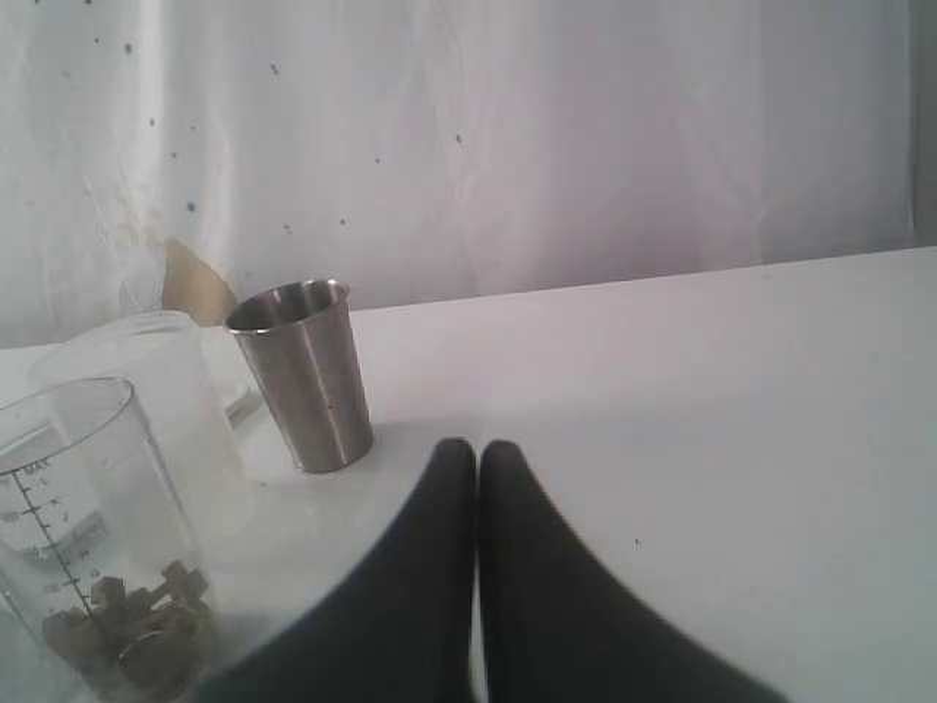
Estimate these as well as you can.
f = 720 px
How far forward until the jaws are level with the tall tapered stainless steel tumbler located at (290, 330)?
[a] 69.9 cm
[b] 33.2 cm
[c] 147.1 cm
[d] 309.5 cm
b
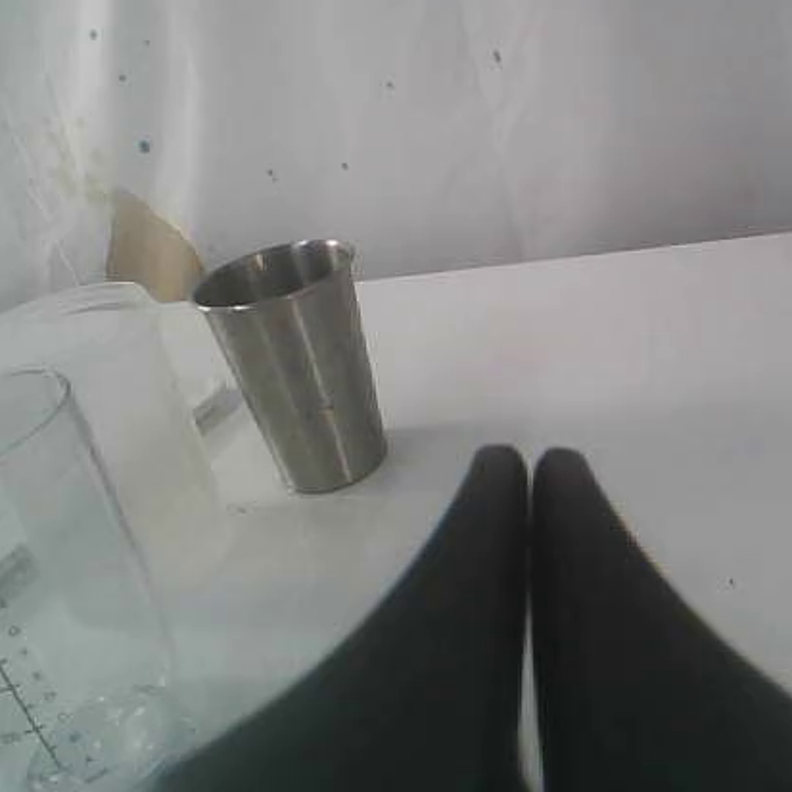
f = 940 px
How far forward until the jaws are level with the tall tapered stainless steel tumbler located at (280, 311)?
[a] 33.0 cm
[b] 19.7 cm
a
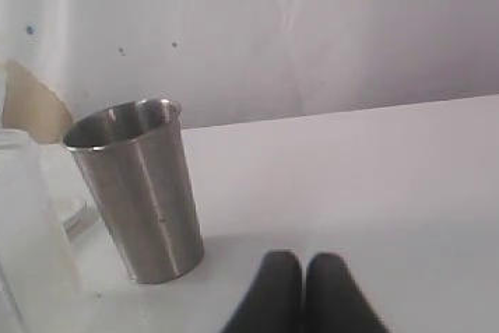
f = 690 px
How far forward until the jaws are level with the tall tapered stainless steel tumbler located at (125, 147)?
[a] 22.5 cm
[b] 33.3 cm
b
